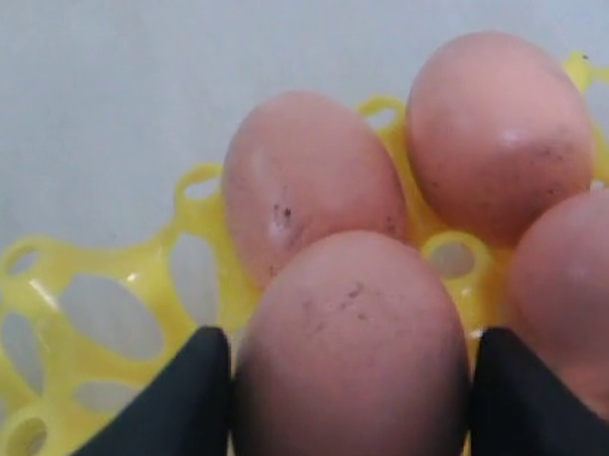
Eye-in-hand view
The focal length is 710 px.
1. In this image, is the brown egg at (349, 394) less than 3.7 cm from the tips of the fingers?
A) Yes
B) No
A
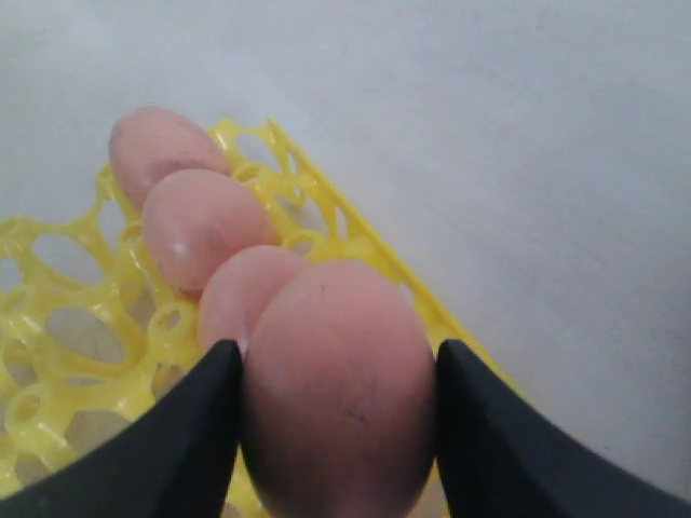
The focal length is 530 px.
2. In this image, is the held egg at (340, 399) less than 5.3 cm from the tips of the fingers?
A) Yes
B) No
A
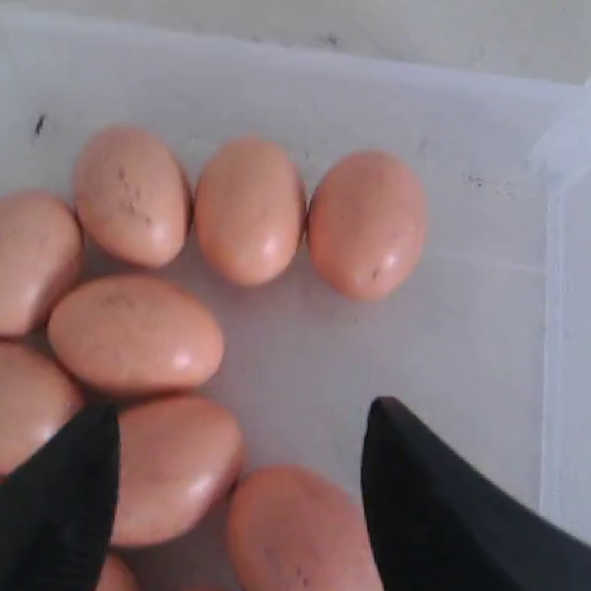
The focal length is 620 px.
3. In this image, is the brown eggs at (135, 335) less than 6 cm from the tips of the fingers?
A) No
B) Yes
A
